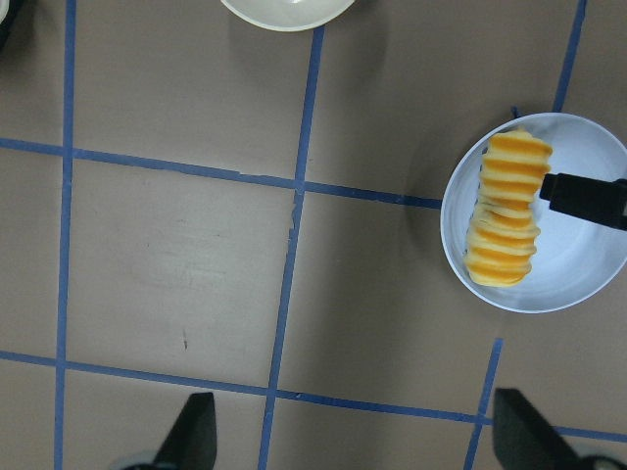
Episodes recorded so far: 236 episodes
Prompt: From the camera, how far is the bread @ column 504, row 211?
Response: 421 millimetres

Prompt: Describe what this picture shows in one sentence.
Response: A ridged yellow item lies on a round, pale plate on a tan surface marked with blue lines, with dark gripper parts at the bottom edge and part of another pale round dish at the top.

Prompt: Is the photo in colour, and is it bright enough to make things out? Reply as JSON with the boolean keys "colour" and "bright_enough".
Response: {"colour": true, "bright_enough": true}

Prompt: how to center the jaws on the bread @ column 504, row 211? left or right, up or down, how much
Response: 159 millimetres to the right, 51 millimetres up

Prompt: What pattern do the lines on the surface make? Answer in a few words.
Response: A grid of large rectangles

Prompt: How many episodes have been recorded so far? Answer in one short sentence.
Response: So far, 236 episodes have been recorded.

